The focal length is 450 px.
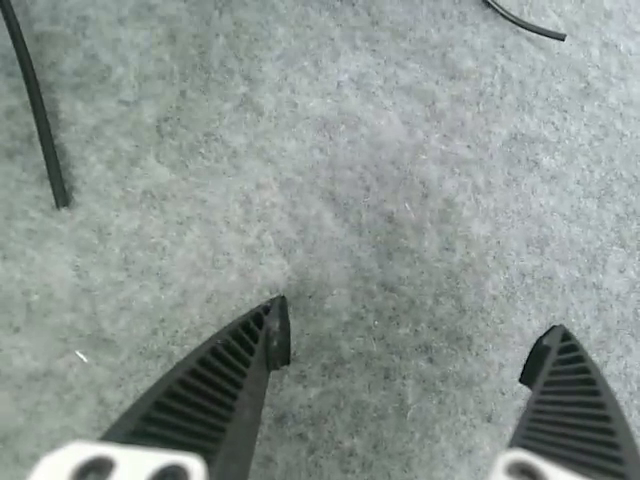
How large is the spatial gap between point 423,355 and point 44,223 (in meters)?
0.133

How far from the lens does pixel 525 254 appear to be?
0.199 metres

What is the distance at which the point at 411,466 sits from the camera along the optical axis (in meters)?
0.159

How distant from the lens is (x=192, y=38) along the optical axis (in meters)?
0.160

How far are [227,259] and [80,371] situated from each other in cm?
5.2

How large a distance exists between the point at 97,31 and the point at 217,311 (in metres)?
0.099

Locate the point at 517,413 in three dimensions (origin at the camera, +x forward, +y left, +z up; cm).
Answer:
(18.1, -7.5, -6.9)

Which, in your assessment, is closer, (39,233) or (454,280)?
(39,233)

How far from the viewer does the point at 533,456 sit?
0.237 ft

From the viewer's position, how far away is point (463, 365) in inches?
6.92

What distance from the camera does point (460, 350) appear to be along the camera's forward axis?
17.7 cm

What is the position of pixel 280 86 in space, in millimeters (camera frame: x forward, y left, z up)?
(169, 18, 58)

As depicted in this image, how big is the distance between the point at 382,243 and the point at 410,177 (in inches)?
1.24

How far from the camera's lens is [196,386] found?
0.295 ft

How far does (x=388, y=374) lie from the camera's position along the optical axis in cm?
16.3

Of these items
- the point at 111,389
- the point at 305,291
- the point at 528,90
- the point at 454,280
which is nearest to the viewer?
the point at 111,389

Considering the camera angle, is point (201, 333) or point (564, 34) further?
point (564, 34)

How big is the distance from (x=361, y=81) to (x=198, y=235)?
0.302 ft

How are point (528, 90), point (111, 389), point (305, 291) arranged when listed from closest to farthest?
point (111, 389) → point (305, 291) → point (528, 90)

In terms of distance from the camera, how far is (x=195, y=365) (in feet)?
0.311

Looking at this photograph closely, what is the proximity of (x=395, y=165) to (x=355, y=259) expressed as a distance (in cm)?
4.4

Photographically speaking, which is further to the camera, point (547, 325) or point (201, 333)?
point (547, 325)

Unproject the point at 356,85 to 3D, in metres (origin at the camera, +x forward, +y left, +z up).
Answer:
(0.183, -0.011, 0.063)
